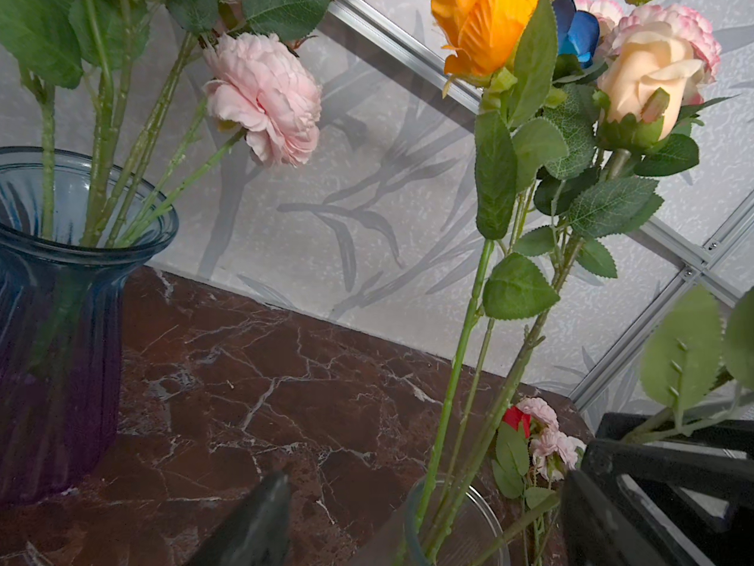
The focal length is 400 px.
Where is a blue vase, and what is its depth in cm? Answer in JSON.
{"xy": [19, 432], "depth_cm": 25.8}
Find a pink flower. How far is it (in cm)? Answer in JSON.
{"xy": [261, 92], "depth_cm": 22.9}
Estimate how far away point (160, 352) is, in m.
0.442
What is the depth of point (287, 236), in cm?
59.9
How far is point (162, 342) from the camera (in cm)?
45.4
